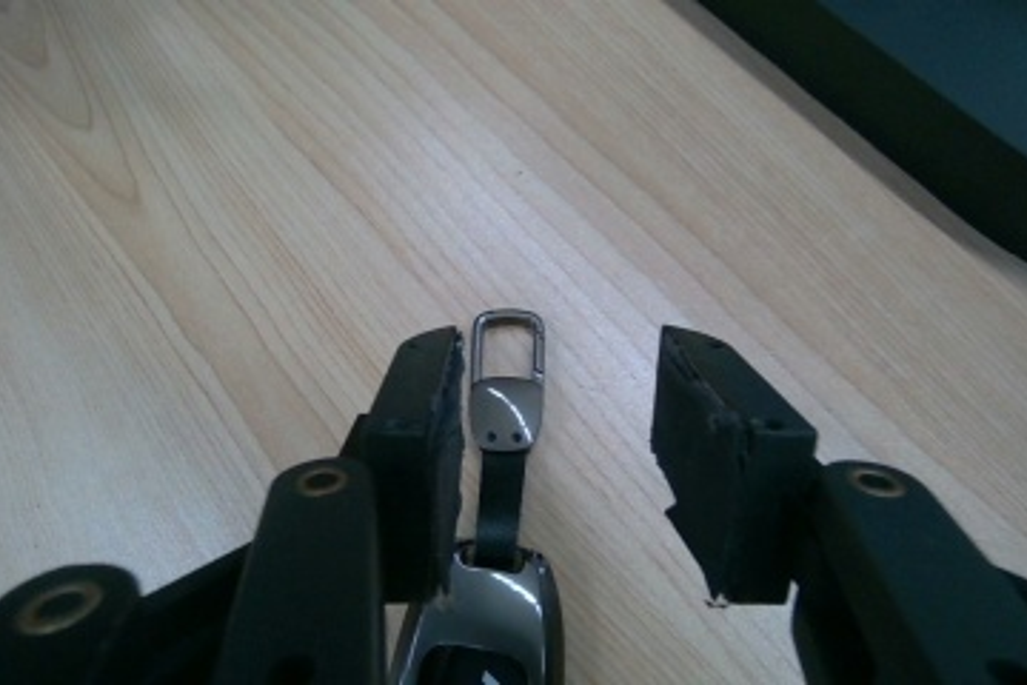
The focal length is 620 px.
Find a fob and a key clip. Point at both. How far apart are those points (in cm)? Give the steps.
Fob: pixel (480, 637), depth ≈ 14.3 cm
Key clip: pixel (506, 395), depth ≈ 17.1 cm
Difference across the image ≈ 5.4 cm
Depth difference = 17.1 − 14.3 = 2.8 cm
Total distance = √(difference across the image² + depth difference²) = √(5.4² + 2.8²) = 6.1 cm
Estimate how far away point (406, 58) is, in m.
0.223
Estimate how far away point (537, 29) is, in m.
0.224
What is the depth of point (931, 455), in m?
0.168
